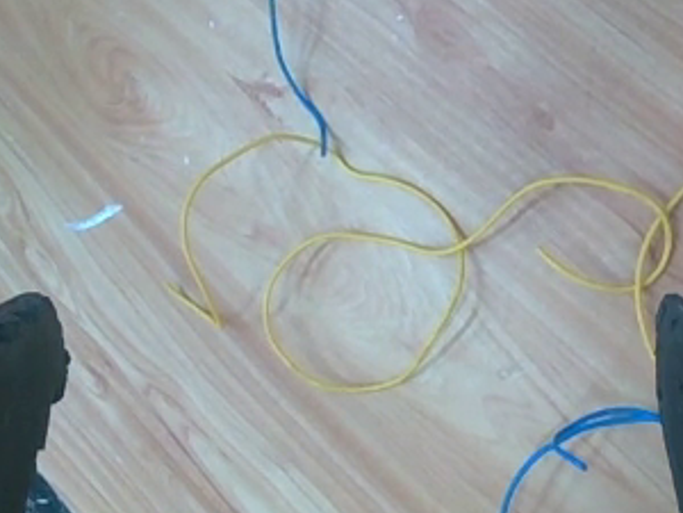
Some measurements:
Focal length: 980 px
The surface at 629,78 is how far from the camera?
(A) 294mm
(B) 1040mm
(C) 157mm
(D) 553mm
(A)
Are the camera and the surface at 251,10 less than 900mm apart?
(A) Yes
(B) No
(A)
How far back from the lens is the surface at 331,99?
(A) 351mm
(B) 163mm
(A)
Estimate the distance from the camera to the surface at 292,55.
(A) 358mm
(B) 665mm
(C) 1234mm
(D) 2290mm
(A)
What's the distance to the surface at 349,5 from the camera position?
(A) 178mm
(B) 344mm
(B)
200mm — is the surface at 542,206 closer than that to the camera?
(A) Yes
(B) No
(B)
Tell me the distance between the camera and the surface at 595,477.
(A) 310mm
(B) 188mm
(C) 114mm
(A)
